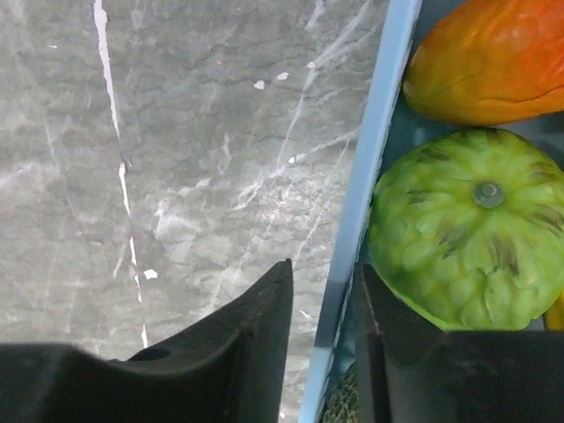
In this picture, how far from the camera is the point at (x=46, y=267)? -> The point at (x=46, y=267) sits about 26.8 cm away.
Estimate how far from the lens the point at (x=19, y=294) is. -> Its depth is about 28.3 cm.
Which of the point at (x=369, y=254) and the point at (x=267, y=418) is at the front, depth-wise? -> Going with the point at (x=267, y=418).
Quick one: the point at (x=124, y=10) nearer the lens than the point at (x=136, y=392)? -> no
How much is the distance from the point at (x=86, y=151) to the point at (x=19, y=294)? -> 11.2 cm
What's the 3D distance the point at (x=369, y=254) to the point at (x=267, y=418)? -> roughly 7.4 cm
